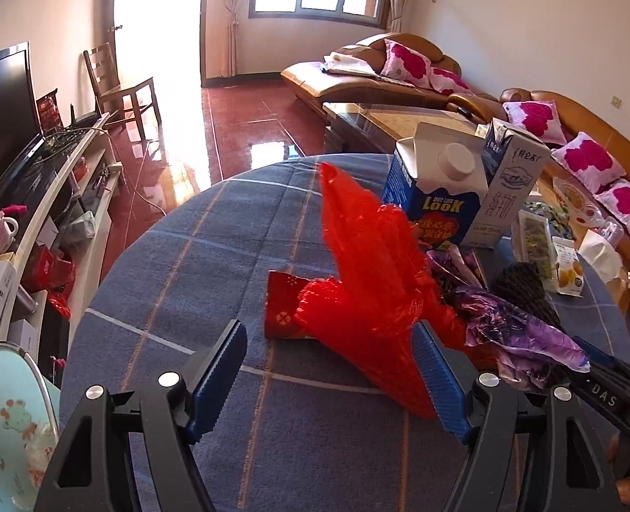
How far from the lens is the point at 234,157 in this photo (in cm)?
157.5

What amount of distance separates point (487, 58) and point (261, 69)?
256.6cm

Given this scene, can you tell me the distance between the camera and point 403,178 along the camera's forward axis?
0.744ft

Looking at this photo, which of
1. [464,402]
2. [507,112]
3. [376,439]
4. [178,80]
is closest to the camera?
[464,402]

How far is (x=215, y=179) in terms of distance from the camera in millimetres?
1411

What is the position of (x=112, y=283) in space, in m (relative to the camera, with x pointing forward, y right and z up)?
(0.184, -0.166, -0.022)

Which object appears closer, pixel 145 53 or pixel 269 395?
pixel 269 395

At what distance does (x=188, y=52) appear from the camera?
7.568ft

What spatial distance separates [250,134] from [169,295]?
187.7 centimetres

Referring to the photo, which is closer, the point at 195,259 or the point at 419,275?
the point at 419,275

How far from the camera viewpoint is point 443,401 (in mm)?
69

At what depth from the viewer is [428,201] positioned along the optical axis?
21.3 centimetres

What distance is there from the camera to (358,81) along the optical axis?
163.8cm

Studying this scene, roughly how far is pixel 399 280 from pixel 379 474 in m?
0.116

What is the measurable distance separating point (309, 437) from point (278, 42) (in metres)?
3.614

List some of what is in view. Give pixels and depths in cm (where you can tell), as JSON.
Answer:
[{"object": "red paper sleeve", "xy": [283, 313], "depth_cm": 17.6}, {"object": "round table", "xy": [183, 281], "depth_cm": 19.6}, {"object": "pale blue basin", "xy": [6, 436]}]

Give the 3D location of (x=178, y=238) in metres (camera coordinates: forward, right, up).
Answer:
(0.223, -0.118, 0.015)

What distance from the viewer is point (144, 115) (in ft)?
5.683
